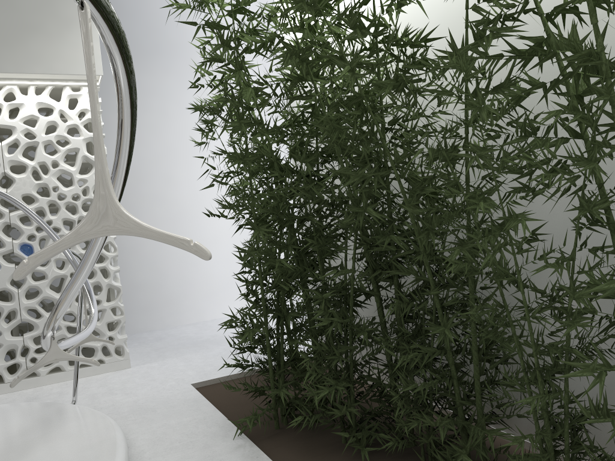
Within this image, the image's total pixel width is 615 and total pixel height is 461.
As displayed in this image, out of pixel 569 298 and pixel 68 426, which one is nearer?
pixel 569 298

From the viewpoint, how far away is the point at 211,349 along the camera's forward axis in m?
6.36

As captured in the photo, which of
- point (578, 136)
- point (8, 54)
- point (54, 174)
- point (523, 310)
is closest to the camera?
point (578, 136)

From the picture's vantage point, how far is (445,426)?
273 cm

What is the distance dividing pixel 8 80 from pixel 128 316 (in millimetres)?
3868

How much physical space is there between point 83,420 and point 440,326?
8.76 ft

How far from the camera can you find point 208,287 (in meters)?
8.58

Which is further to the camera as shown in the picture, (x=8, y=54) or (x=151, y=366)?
(x=151, y=366)

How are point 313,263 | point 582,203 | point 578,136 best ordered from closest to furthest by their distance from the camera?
1. point 582,203
2. point 578,136
3. point 313,263

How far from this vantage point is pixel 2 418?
4.03 m

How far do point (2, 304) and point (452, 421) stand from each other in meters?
4.62

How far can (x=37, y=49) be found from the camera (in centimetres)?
521

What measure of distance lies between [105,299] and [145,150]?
10.3 feet

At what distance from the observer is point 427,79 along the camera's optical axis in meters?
3.51

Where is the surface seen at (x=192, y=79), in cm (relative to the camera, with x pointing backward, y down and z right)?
(-859, -244, -185)

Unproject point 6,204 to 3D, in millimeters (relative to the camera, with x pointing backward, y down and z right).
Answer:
(-6393, -314, -3608)

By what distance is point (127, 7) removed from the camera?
322 inches

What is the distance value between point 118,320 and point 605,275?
195 inches

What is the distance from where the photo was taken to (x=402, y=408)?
292cm

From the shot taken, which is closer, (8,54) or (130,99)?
(130,99)

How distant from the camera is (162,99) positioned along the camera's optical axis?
27.4 ft

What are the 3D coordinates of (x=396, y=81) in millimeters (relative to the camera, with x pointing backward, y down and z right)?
(-2587, -725, 433)

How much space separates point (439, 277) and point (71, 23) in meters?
4.63
